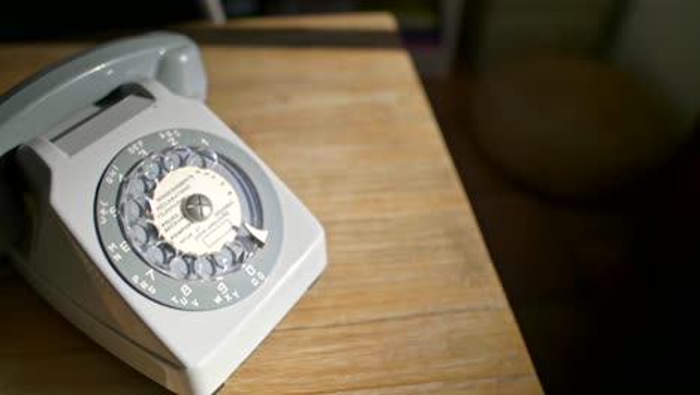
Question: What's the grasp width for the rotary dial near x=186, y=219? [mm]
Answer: About 103 millimetres.

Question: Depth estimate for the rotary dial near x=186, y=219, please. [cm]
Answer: Somewhere near 52.4 centimetres.

